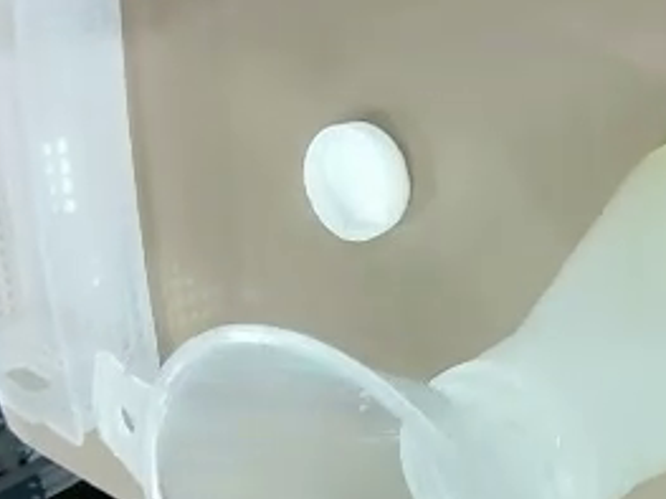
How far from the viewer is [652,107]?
311 millimetres

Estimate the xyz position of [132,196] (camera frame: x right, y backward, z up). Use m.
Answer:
(-0.124, -0.555, 0.033)

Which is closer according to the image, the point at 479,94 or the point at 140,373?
the point at 479,94

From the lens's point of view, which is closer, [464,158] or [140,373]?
[464,158]

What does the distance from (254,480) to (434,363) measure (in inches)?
9.54

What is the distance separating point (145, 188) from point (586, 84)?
30.4cm

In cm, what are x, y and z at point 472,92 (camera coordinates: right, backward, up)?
(5.5, -36.5, 6.4)

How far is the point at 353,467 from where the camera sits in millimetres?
195

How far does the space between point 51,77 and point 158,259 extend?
13.2 centimetres

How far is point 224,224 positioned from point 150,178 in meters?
0.07

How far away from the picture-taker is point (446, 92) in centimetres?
37.4

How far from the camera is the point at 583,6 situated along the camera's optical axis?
32.1cm

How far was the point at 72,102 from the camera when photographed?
50.6cm

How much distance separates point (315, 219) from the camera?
450 millimetres

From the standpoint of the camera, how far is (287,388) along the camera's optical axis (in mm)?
172

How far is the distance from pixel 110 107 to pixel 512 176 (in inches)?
10.63

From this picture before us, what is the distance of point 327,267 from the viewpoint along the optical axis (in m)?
0.45

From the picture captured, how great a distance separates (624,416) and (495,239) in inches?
7.75

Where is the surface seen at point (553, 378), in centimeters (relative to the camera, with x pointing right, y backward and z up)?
(4.5, -18.5, -2.7)

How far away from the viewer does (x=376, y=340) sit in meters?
0.44
